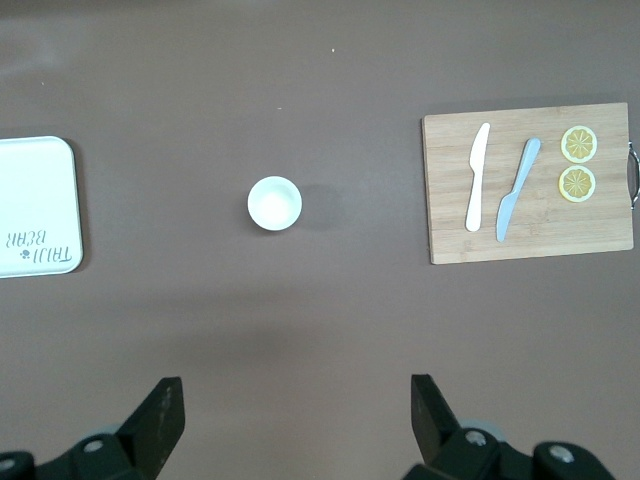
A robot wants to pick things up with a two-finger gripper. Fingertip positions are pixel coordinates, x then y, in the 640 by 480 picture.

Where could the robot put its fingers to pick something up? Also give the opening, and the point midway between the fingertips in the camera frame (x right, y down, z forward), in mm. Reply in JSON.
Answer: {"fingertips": [[261, 230], [292, 179]], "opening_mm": 90, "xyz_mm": [-69, -56, 589]}

